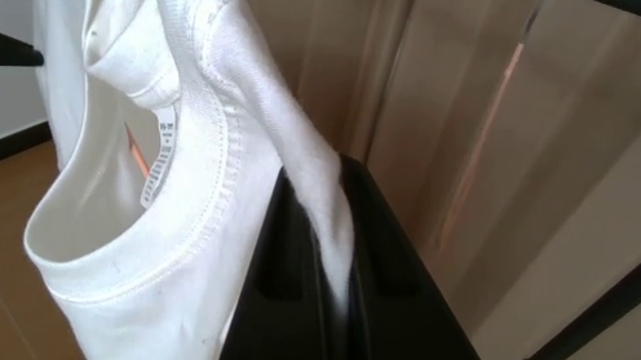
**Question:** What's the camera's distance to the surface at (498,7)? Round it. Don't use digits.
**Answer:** sixty-six centimetres

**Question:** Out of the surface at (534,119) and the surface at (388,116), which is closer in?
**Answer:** the surface at (534,119)

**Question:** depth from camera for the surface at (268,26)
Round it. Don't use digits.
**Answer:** one hundred one centimetres

